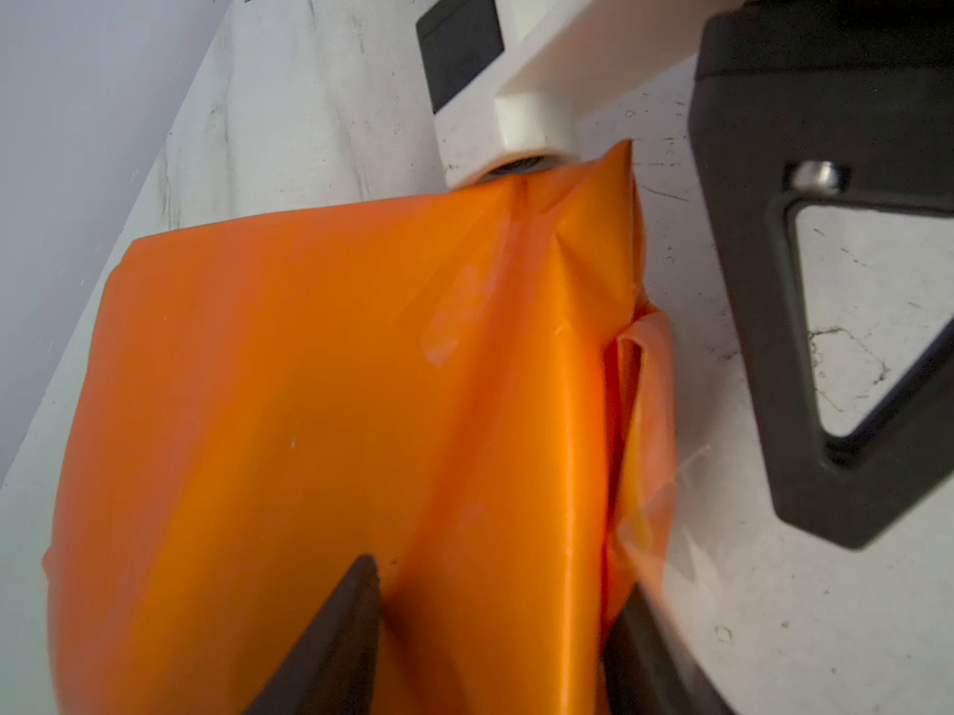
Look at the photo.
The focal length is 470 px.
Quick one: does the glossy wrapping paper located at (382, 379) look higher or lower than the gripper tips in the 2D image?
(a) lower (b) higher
b
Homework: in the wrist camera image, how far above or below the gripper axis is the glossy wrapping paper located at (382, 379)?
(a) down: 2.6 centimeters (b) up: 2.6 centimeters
b
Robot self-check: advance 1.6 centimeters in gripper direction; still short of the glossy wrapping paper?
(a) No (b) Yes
b
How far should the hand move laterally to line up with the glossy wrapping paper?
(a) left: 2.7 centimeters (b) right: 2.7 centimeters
a
